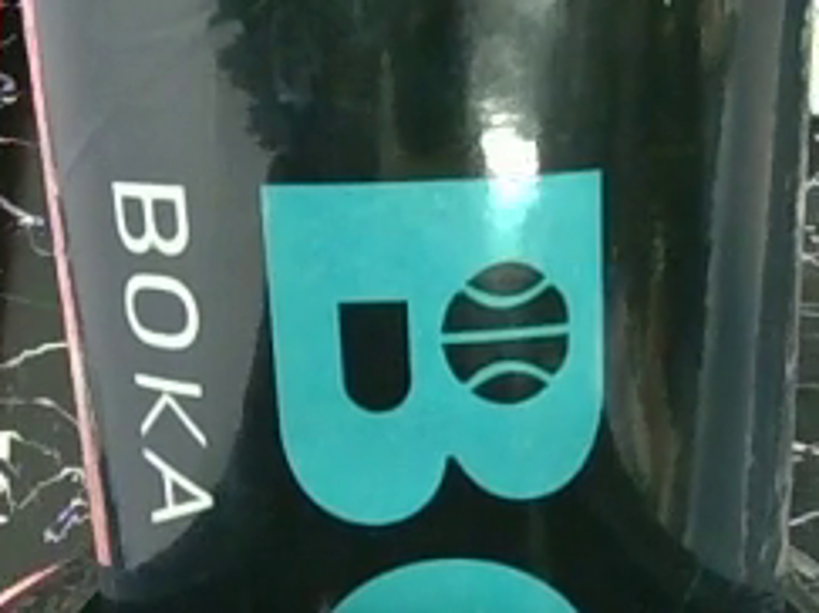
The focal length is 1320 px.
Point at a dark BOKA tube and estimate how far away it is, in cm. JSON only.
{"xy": [463, 264], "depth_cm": 9.0}
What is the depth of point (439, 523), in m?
0.095
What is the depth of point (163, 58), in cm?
9.1
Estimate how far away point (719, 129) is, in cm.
9.5
